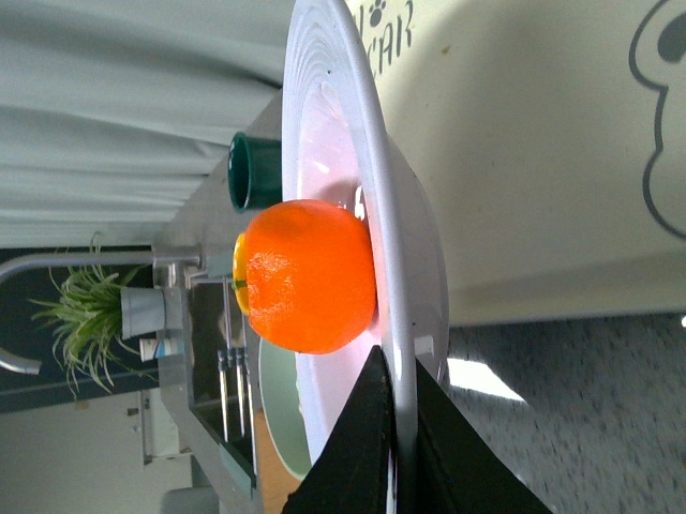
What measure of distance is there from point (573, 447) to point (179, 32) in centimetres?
41.0

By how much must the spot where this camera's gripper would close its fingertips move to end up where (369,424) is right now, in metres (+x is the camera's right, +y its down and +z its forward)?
(-0.003, 0.005, -0.028)

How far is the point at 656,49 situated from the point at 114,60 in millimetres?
435

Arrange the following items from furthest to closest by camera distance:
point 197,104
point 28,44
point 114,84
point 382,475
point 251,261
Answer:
point 197,104, point 114,84, point 28,44, point 251,261, point 382,475

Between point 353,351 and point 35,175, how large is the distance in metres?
0.697

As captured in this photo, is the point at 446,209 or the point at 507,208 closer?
the point at 507,208

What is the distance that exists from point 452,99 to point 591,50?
7.5 centimetres

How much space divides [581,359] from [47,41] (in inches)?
18.48

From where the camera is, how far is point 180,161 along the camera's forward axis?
2.150 ft

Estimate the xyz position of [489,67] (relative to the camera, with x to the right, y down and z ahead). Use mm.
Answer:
(71, -95, 206)

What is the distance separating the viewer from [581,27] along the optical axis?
16.6cm

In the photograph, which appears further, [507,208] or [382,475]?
[507,208]

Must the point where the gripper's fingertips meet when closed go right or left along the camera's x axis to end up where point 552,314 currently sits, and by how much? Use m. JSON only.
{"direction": "right", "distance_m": 0.083}

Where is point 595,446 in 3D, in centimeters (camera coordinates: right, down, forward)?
(10.6, 7.8, 17.8)

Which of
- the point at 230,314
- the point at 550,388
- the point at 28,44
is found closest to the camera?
the point at 550,388

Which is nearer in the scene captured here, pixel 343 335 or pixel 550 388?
pixel 343 335

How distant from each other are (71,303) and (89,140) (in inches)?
31.02

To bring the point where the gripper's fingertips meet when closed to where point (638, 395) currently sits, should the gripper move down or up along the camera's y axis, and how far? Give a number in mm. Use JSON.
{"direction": "down", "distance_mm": 29}

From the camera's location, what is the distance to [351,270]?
5.63 inches

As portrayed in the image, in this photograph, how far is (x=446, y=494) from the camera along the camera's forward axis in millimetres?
61

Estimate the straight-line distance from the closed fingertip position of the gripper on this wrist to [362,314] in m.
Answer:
0.049

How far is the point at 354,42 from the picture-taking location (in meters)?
0.081

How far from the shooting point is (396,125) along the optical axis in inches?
10.83

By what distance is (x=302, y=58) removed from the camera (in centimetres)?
16.9

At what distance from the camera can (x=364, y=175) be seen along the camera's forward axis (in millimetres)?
83

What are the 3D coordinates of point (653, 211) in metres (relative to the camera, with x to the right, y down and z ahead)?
(0.109, -0.018, 0.149)

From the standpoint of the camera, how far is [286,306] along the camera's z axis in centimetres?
14.3
